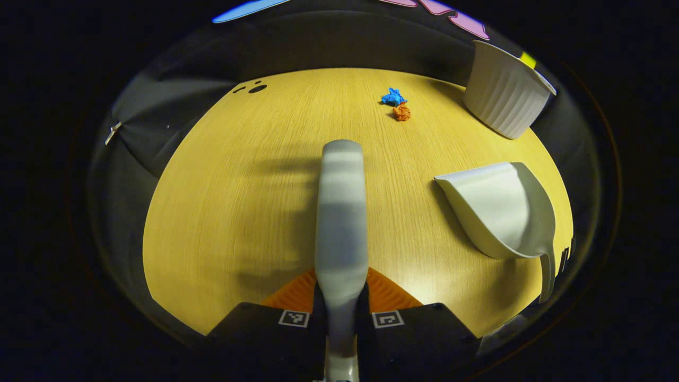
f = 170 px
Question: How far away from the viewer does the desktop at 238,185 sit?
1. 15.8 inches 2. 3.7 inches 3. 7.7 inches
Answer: 3

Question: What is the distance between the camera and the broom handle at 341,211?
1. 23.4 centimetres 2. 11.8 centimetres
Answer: 2

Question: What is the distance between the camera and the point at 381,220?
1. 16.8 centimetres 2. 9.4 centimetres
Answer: 1

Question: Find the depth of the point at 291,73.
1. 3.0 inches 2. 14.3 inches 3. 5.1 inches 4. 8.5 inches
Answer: 2

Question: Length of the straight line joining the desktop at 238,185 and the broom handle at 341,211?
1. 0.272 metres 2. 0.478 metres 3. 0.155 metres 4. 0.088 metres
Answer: 3

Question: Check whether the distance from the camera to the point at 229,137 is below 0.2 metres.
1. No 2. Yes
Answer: 1

